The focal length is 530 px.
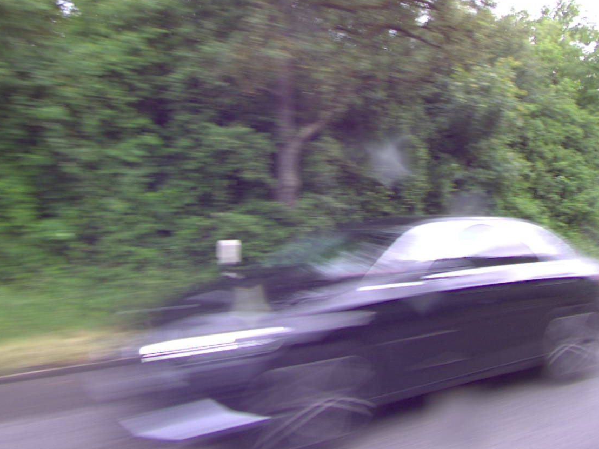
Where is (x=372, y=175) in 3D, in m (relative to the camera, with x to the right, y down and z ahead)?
(1.79, -1.18, 13.30)

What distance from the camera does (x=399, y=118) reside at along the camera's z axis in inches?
515

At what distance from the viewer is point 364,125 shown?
1381cm

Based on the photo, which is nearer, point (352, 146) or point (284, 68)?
point (284, 68)

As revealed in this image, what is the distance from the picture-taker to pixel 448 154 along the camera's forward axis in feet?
49.0

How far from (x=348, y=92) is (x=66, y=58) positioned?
513cm

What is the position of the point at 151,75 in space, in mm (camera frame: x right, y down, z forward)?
(-2787, -2682, 9705)

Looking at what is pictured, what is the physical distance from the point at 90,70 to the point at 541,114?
1589 centimetres

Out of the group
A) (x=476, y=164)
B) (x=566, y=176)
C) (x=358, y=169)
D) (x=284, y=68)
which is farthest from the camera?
(x=566, y=176)

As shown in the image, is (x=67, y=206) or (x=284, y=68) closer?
(x=67, y=206)

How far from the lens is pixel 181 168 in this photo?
10115mm

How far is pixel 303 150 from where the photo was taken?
11.2 m

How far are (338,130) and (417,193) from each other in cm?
249

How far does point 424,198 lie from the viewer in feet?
47.1

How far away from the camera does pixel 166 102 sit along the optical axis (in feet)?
33.8

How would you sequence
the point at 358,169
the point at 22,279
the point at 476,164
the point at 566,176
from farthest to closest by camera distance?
the point at 566,176, the point at 476,164, the point at 358,169, the point at 22,279

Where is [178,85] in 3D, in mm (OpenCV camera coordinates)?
(-2225, -2444, 9492)

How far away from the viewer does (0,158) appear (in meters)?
8.65

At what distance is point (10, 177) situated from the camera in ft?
27.6

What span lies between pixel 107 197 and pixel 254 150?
2672mm

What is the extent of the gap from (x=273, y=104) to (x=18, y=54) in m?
4.48

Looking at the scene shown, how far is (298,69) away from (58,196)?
4.74m

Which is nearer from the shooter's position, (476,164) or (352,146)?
(352,146)
